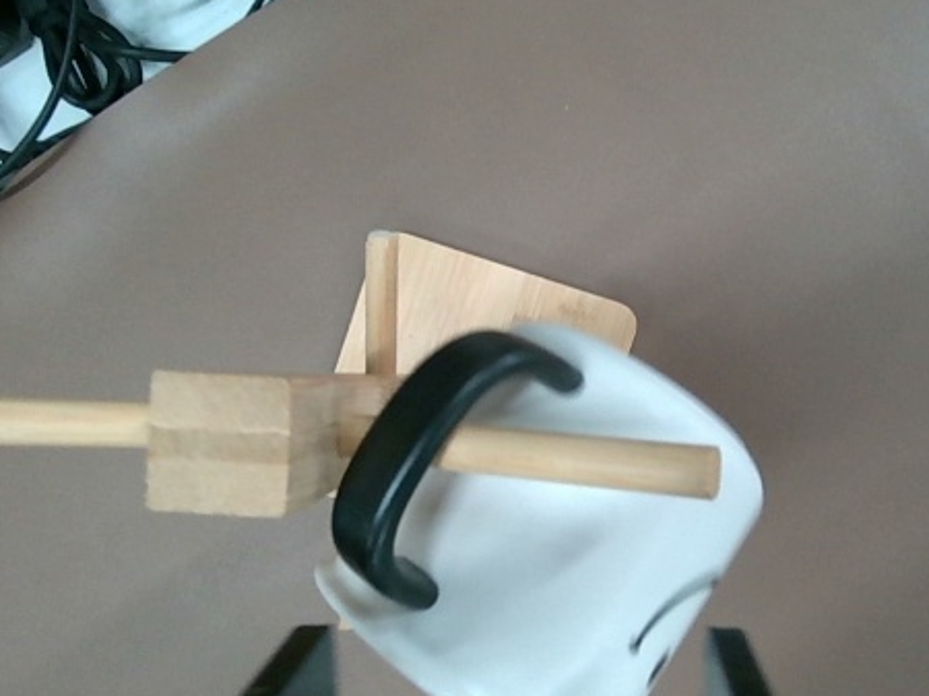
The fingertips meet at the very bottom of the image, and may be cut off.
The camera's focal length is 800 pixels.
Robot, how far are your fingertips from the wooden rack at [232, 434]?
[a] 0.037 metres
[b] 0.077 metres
[b] 0.077 metres
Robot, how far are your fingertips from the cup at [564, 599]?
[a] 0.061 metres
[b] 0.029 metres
[b] 0.029 metres
